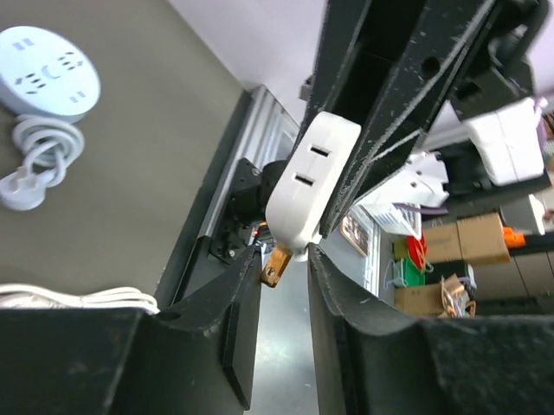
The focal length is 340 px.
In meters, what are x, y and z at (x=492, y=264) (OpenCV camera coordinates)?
(2.449, 0.652, 3.893)

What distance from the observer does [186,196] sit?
19.99 inches

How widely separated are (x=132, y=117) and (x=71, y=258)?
207mm

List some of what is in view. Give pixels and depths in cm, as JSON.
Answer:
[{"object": "white adapter", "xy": [307, 185], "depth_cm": 12.3}, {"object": "brass prong", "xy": [275, 265], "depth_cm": 13.4}]

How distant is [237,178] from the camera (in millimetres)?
590

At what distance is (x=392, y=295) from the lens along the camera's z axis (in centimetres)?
310.0

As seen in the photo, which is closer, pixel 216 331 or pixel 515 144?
pixel 216 331

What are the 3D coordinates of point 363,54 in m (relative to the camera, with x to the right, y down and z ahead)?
(0.041, -0.076, 0.166)

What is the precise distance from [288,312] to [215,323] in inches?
23.18

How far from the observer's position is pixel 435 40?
13.3 centimetres

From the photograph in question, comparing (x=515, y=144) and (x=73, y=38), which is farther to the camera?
(x=73, y=38)

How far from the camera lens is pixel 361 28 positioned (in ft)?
0.49

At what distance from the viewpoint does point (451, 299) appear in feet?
9.34

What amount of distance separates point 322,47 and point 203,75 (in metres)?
0.51

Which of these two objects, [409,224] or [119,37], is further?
[409,224]

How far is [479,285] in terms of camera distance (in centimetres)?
423.9

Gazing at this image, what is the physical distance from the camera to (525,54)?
0.23 metres

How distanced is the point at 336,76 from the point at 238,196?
0.42 m
